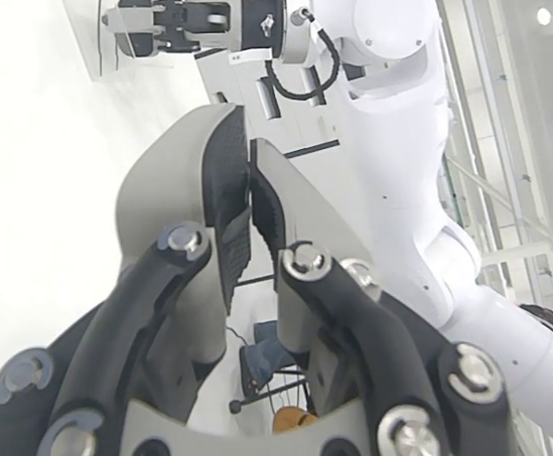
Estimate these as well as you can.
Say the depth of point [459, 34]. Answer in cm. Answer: about 471.5 cm
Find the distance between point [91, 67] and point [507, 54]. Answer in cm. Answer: about 495.8 cm
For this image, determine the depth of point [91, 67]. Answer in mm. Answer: about 372 mm
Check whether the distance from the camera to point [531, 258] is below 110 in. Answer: no
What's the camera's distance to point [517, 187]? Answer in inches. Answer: about 193.8 in
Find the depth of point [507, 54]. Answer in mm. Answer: about 4398 mm
